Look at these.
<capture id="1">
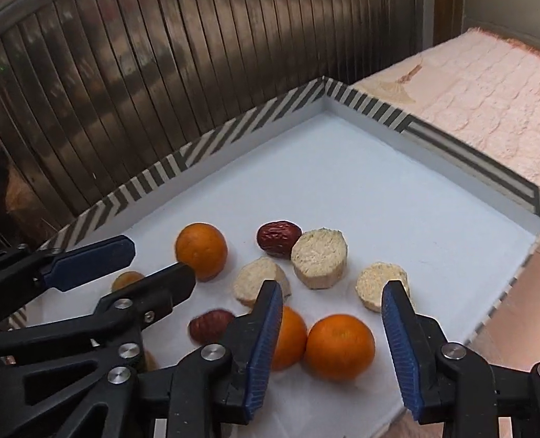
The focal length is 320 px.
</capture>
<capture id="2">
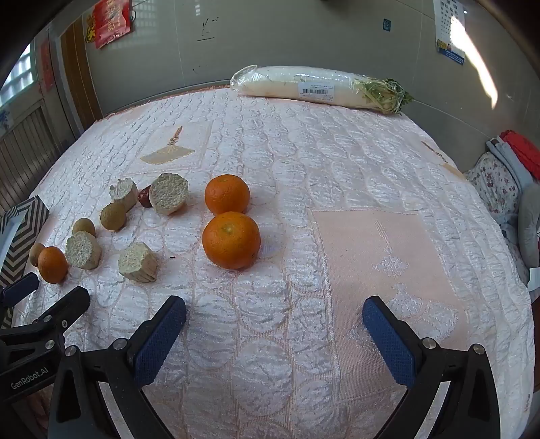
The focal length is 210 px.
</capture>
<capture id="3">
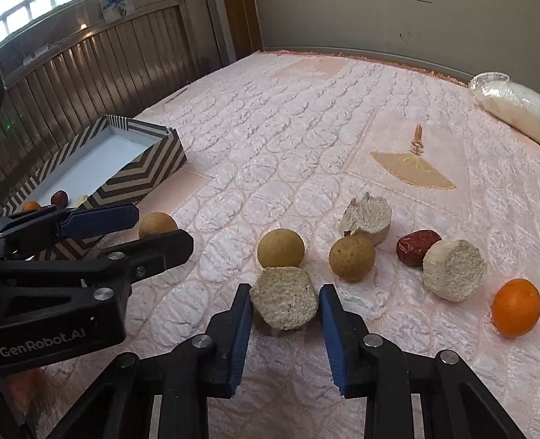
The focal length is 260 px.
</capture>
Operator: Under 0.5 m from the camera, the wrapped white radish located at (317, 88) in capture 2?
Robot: yes
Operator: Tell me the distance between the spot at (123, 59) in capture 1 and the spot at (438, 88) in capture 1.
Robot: 0.347 m
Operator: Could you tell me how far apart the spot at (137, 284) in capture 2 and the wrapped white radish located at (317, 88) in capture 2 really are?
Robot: 0.361 m
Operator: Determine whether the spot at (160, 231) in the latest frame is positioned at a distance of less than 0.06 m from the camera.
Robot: no
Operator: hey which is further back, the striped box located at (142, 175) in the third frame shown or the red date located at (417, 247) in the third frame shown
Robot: the striped box
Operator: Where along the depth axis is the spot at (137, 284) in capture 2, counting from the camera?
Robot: 0.117 m
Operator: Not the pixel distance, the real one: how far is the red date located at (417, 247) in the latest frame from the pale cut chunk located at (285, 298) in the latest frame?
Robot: 0.075 m
